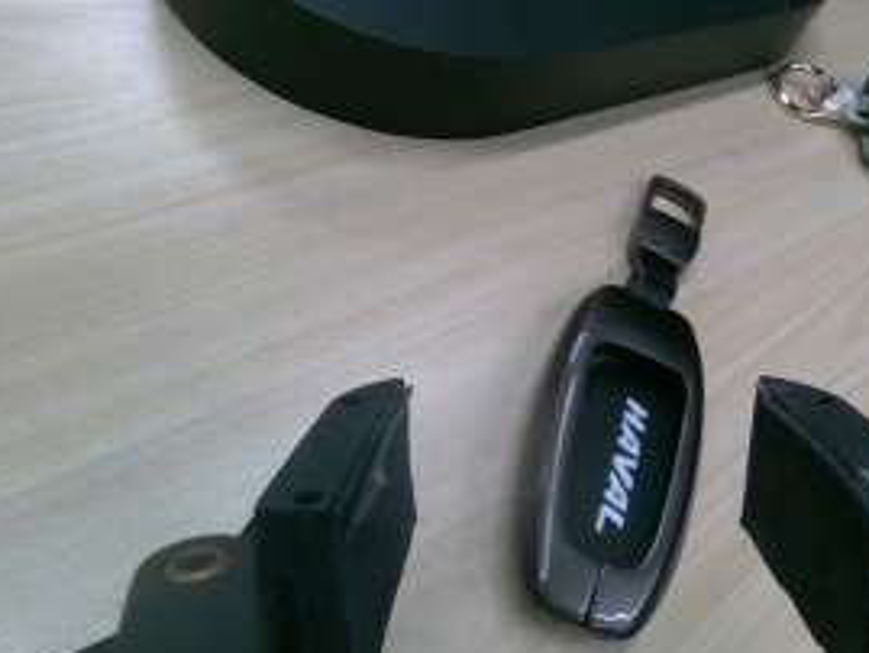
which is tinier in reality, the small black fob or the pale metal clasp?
pale metal clasp

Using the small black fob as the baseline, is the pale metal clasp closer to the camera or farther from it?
farther

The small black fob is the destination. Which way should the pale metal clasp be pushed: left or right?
left

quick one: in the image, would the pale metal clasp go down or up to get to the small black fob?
down

